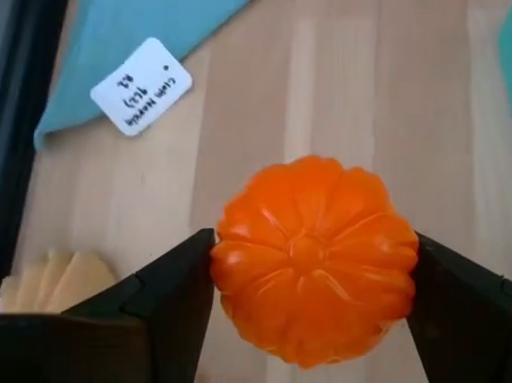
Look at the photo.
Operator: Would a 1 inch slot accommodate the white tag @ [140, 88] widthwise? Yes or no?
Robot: no
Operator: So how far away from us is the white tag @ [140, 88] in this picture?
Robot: Somewhere near 8.1 inches.
